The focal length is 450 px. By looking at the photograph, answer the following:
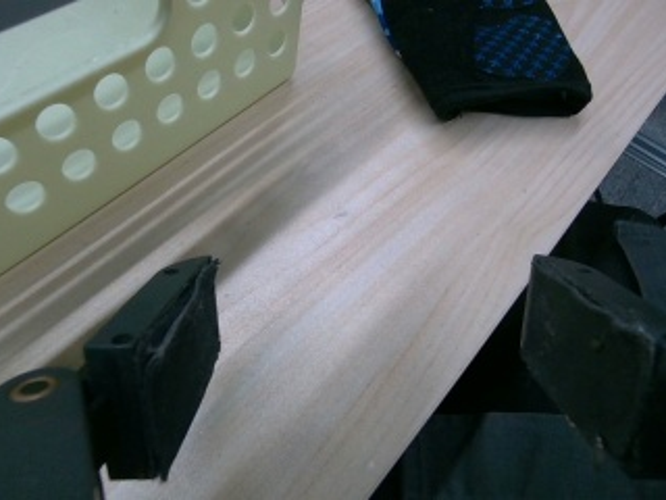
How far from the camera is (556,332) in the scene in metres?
0.08

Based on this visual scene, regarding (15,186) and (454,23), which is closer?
(15,186)

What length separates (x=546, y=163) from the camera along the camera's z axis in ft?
0.56

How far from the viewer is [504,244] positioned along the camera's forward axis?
149 mm

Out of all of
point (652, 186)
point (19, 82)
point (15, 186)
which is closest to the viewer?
point (15, 186)

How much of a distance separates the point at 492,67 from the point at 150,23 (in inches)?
4.99

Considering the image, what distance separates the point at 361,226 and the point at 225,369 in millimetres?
61

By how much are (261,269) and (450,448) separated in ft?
0.42

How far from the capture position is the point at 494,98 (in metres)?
0.17

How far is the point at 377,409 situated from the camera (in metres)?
0.12

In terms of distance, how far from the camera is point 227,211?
0.468 feet

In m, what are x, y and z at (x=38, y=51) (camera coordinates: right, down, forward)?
(-0.110, -0.074, 0.168)

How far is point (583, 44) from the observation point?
21.3 cm

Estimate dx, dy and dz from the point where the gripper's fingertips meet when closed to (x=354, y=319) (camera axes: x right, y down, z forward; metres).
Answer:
(-0.004, 0.012, 0.016)

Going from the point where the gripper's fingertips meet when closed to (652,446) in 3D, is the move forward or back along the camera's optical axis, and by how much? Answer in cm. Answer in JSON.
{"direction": "back", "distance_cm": 4.9}

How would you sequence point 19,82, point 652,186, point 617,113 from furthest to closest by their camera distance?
point 652,186 → point 617,113 → point 19,82

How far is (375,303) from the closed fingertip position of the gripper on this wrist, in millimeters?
21

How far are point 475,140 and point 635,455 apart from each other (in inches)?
5.08

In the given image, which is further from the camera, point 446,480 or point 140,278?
point 446,480

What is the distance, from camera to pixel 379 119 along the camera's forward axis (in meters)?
0.17

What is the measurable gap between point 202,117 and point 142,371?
0.337 feet

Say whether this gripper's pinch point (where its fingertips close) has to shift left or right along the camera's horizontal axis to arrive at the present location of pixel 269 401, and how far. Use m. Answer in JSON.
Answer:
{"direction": "left", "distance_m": 0.026}

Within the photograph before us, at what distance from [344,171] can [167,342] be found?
0.10 m

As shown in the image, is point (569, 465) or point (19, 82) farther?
point (569, 465)

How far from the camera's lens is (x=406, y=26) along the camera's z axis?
0.19 m

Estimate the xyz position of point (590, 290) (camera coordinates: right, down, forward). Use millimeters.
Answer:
(45, 7, 78)

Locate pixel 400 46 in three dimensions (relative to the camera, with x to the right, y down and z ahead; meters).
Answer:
(0.028, -0.084, 0.186)
